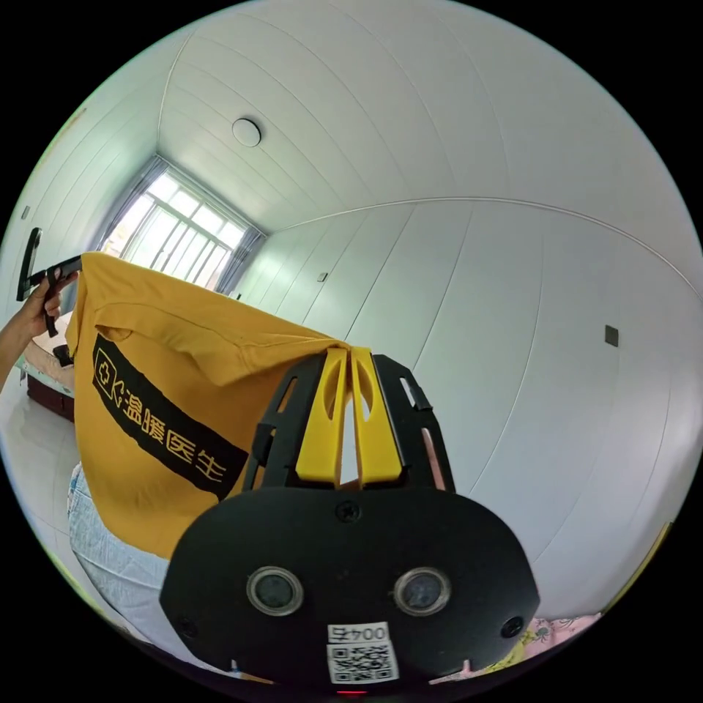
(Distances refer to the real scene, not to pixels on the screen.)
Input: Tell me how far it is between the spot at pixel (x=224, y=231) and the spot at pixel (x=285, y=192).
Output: 5.1 ft.
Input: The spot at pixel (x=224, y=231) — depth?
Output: 9.2 ft.
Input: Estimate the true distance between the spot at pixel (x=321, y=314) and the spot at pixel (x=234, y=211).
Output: 10.0 ft.
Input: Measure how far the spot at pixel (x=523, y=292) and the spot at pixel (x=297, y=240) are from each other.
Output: 8.7 ft.
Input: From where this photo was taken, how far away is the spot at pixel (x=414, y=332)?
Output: 4.0 ft.
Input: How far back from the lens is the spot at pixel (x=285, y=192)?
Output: 6.9 ft.
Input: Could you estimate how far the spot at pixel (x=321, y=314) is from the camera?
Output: 5.7 ft.
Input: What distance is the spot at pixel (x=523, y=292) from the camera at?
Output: 3.1 ft.
